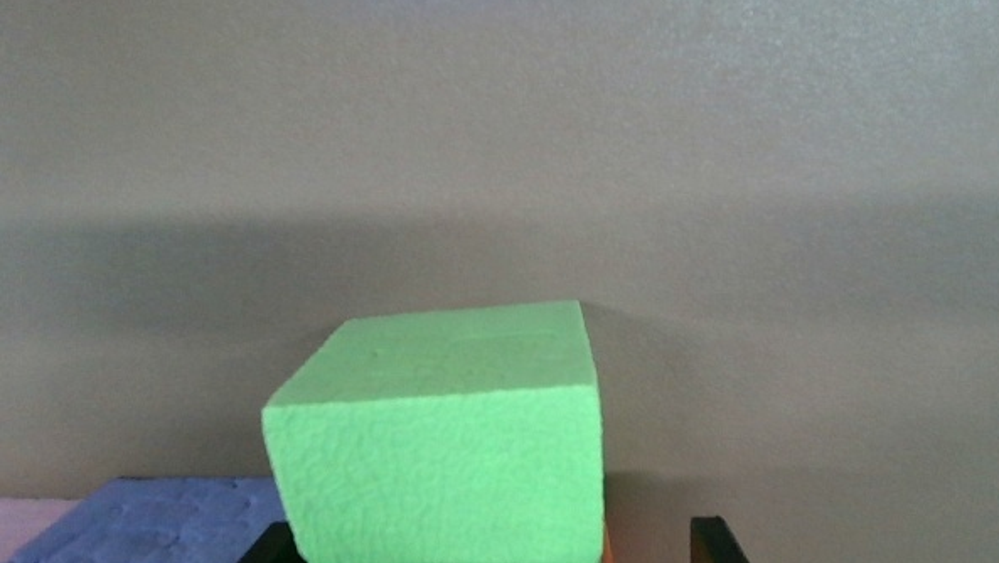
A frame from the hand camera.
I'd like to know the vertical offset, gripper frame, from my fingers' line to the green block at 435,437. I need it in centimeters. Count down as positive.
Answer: -3.9
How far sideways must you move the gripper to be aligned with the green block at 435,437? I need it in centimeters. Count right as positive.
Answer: -0.9
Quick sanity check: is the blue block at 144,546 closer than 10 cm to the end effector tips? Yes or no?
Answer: Yes
